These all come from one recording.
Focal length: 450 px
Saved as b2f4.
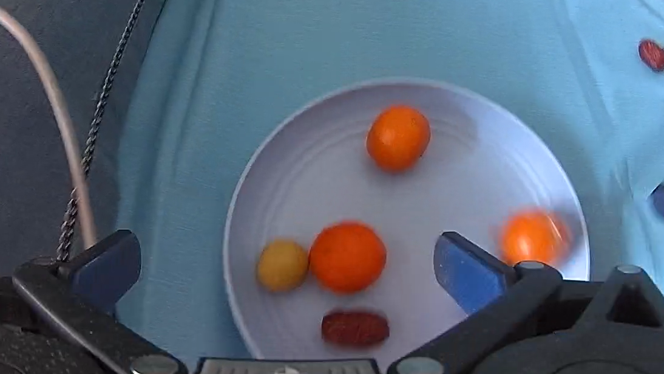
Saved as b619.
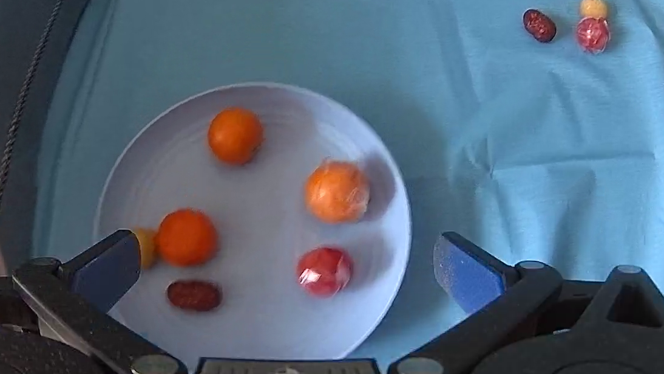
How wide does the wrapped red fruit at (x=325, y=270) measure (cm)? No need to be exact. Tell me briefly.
Just about 3 cm.
